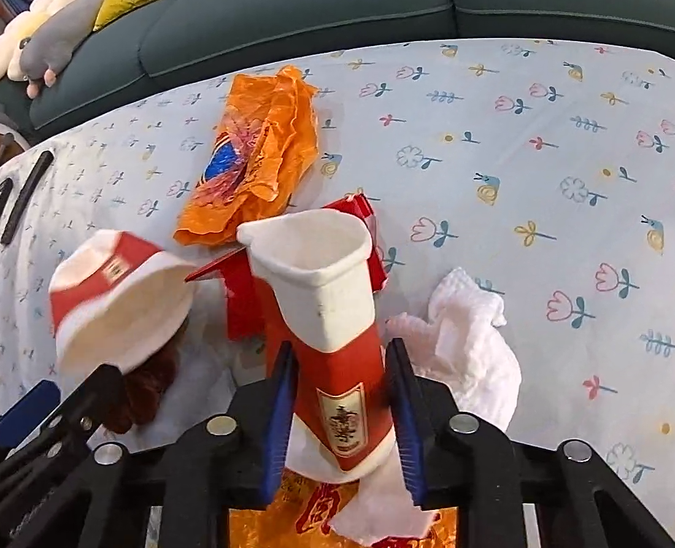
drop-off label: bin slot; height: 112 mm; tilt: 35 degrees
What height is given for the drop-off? 112 mm
Has the red paper cup at (340, 339) got more than 0.2 meters of space between it and the camera? No.
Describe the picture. A robot gripper holds a crumpled red and white paper cup above a table with a patterned cloth, where another cup, orange wrappers and crumpled tissue lie.
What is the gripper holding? A red and white paper cup
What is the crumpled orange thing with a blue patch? It is a crumpled plastic wrapper.
